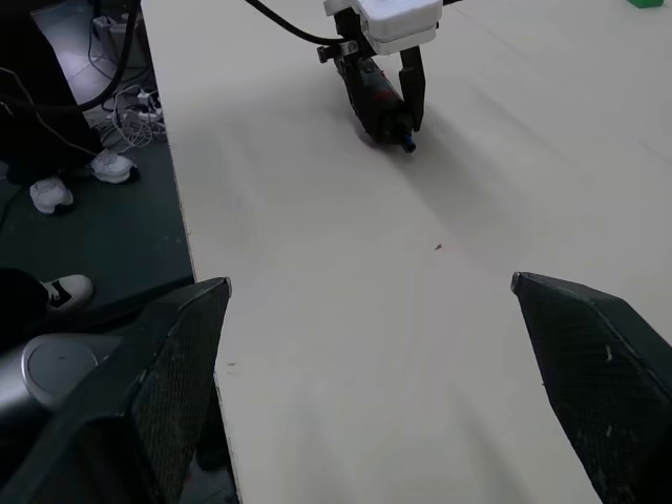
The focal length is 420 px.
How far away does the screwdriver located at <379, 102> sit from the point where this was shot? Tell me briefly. Depth: 34.1 centimeters.
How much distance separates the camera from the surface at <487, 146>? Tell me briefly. Its depth is about 35.6 centimeters.
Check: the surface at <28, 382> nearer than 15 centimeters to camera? no
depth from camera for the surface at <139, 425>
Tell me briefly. Around 5.8 centimeters.
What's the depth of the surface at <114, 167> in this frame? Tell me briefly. 130.3 centimeters from the camera.
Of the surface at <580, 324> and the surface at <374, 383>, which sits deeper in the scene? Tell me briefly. I think the surface at <374, 383>.
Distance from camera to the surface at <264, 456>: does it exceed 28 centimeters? no
